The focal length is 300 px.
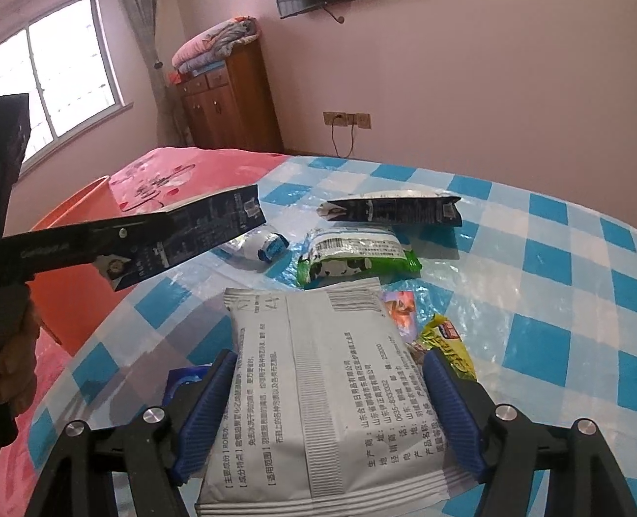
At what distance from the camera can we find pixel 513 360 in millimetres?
180

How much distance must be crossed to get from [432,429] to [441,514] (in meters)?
0.102

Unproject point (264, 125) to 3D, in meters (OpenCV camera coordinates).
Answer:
(-0.397, -0.967, 2.029)

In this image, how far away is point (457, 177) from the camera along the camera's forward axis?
38.9cm

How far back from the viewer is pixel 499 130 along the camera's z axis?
43.04 inches

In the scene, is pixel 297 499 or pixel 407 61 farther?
pixel 407 61

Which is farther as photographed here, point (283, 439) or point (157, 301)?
point (157, 301)

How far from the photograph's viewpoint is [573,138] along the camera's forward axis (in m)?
0.841

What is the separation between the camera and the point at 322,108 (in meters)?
1.737

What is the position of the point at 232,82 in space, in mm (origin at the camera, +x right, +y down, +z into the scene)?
(-577, -1169, 1705)

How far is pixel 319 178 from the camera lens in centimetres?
44.1

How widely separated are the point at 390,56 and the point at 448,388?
1.579 m

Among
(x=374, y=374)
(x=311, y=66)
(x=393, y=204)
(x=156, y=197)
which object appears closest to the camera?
(x=374, y=374)

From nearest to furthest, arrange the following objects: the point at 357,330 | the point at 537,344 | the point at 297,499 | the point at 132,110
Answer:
the point at 297,499, the point at 357,330, the point at 537,344, the point at 132,110

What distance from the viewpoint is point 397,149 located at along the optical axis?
1.571 m

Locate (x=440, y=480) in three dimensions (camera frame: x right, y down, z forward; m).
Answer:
(0.038, 0.070, 0.071)

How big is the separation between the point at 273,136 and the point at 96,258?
2190 millimetres

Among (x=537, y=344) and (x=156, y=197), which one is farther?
(x=156, y=197)

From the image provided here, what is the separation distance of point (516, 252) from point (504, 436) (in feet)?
0.859

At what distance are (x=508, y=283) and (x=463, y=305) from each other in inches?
2.16

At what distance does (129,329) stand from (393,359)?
284mm

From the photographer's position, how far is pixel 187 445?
0.063m

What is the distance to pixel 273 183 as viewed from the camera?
0.456 m
